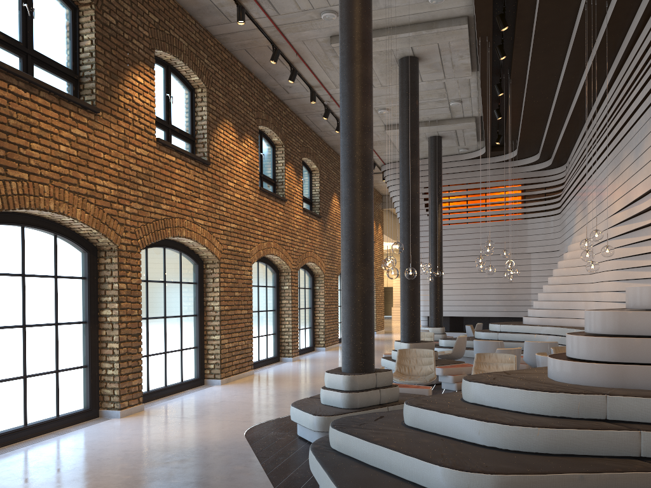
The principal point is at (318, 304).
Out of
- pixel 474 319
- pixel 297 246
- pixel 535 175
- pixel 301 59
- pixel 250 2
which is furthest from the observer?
pixel 474 319

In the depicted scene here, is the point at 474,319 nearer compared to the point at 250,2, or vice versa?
the point at 250,2

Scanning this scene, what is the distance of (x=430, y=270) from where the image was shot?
47.3 ft

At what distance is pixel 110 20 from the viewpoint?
7.13m

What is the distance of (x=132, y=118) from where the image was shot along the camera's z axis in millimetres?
7572

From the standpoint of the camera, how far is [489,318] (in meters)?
18.8

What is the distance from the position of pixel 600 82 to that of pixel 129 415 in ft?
32.1

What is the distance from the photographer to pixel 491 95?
40.2 feet

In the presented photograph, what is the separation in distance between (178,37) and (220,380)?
224 inches

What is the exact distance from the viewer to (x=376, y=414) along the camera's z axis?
4.74 metres

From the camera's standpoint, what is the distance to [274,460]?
5355 mm

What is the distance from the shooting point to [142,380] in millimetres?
7744

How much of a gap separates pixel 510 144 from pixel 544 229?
2.75m

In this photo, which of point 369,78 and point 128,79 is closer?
point 369,78

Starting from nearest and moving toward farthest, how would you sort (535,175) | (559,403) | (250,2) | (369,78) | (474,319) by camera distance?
(559,403) < (369,78) < (250,2) < (535,175) < (474,319)

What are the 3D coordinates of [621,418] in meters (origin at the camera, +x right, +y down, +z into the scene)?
(1.93, 0.73, 3.57)

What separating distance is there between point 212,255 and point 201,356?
5.98ft

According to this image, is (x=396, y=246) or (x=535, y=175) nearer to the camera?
(x=396, y=246)

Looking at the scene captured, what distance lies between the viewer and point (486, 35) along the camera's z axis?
944 centimetres

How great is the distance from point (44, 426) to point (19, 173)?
284 centimetres

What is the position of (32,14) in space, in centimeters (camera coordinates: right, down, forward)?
(-320, -324, 626)

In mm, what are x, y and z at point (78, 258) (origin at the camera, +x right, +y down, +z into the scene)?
(-3044, -587, 7094)

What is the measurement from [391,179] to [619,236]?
10.8 m
